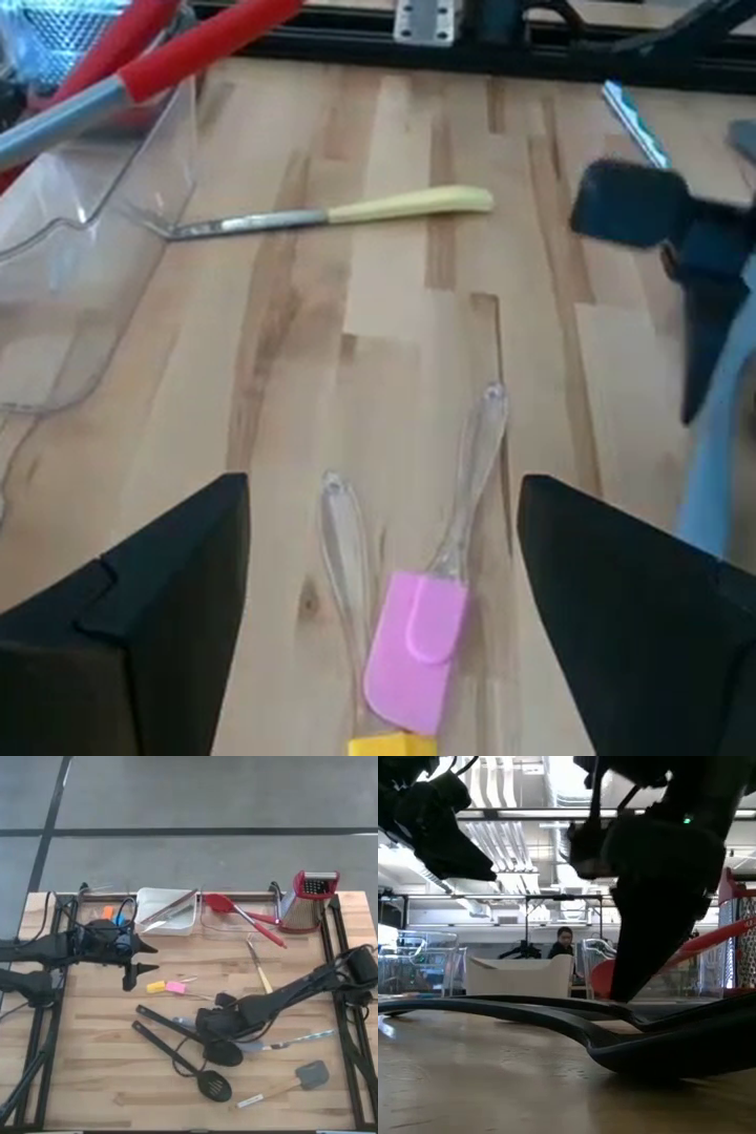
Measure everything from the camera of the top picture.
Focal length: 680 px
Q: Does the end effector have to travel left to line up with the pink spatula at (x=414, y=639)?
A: No.
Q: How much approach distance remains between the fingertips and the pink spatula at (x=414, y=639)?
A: Around 11.5 cm forward.
